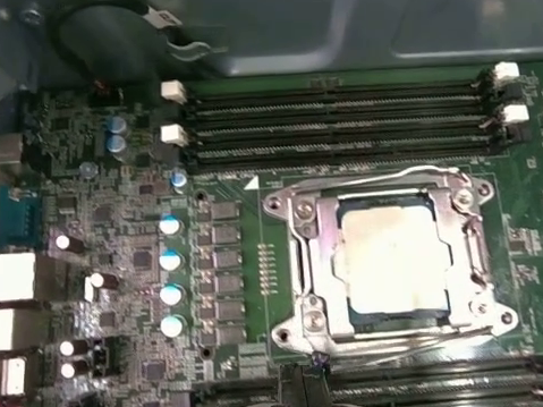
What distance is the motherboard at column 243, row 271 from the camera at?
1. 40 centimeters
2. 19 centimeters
2
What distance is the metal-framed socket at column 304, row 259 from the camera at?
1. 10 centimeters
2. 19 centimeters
2
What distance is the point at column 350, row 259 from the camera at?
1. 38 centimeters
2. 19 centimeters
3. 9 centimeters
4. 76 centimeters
2
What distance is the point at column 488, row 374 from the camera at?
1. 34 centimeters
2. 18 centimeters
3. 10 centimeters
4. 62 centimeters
2
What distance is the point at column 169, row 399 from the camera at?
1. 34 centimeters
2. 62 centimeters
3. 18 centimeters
3
